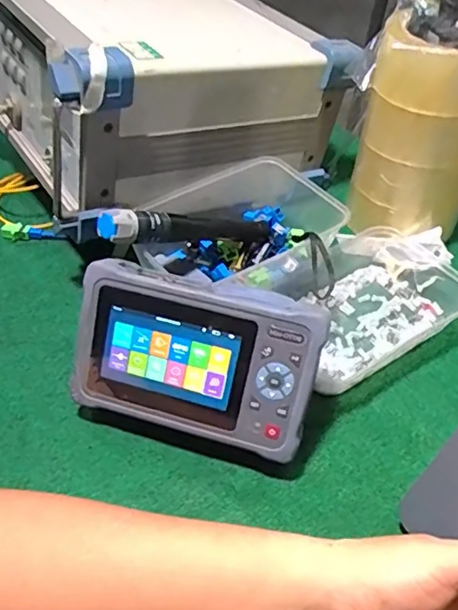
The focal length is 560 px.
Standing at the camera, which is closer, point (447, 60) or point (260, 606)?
point (260, 606)

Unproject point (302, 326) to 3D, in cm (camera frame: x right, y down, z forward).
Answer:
(4.7, 1.5, 36.6)

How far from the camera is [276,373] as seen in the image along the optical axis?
1.222 ft

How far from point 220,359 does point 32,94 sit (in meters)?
0.34

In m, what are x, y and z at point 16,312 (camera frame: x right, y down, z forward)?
(-0.190, 0.007, 0.496)

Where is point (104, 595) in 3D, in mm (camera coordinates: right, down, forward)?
(-63, 148, 272)

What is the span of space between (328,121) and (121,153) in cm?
22.0

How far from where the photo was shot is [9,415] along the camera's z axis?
420 mm

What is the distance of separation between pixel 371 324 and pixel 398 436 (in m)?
0.11

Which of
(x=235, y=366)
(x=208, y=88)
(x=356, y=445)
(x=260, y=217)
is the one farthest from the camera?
(x=260, y=217)

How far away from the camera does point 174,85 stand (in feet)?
1.48

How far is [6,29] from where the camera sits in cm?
54.6

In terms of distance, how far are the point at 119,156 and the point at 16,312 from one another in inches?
6.53

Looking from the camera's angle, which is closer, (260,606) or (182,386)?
(260,606)

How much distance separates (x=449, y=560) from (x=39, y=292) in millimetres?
394

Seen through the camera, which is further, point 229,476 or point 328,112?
point 328,112

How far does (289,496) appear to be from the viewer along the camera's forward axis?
386 mm

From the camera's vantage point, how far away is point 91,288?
0.40m

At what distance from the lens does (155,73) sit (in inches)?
17.23

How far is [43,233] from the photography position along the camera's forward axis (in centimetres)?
57.1

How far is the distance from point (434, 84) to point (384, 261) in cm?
15.5

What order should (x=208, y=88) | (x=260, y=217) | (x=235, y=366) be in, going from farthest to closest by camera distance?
(x=260, y=217)
(x=208, y=88)
(x=235, y=366)

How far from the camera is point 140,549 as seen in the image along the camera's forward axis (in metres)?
0.29
